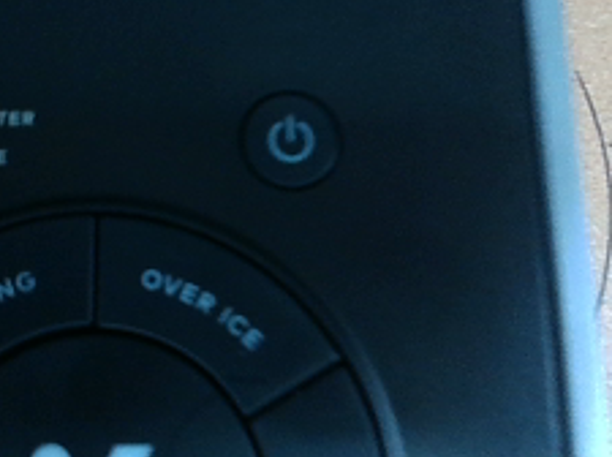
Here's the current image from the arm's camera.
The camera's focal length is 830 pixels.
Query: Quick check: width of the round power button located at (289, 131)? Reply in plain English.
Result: 11 mm
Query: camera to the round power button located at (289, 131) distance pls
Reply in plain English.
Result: Its depth is about 102 mm.
